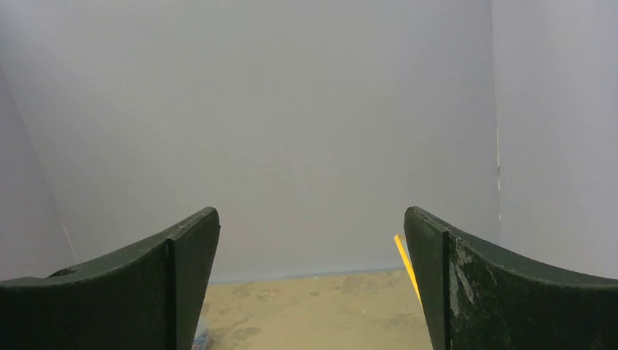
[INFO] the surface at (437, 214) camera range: 74.6 cm.
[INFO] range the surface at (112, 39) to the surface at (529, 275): 91.8 cm.
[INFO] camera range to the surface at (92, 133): 81.4 cm.
